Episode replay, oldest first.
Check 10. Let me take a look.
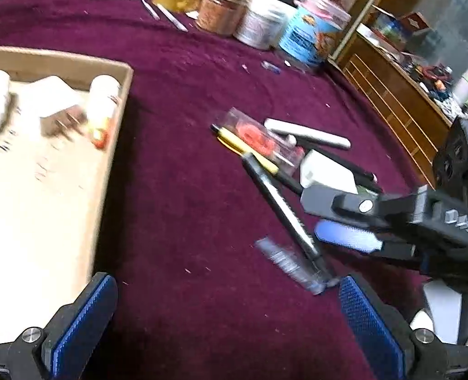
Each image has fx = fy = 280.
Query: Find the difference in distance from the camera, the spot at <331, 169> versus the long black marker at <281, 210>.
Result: 0.041 metres, approximately.
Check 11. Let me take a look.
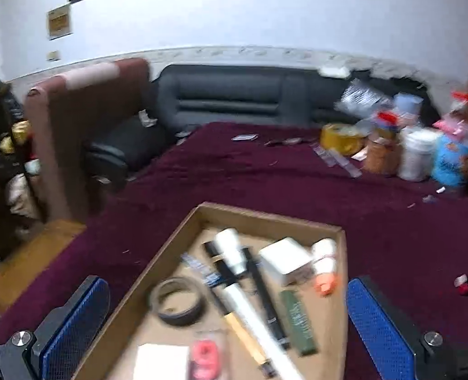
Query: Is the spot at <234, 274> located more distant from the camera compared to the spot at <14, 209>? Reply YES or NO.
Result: NO
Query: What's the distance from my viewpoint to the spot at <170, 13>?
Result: 1.600 metres.
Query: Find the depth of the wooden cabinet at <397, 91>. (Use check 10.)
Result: About 0.988 metres from the camera.
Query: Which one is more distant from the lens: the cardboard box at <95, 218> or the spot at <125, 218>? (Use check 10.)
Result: The spot at <125, 218>, I'd say.
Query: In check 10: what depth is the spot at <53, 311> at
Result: The depth is 0.122 metres.
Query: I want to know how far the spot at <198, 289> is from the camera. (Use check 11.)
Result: Approximately 0.278 metres.
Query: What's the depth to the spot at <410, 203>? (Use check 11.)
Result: Roughly 0.465 metres.
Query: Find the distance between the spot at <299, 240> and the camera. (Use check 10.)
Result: Around 0.232 metres.
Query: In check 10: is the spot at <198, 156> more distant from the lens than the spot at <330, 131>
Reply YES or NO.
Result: NO
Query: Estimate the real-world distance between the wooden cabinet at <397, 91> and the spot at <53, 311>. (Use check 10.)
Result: 1.275 metres
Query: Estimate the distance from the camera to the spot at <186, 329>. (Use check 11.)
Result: Roughly 0.252 metres from the viewpoint.
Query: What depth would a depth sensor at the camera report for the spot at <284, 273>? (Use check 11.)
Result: Roughly 0.295 metres from the viewpoint.
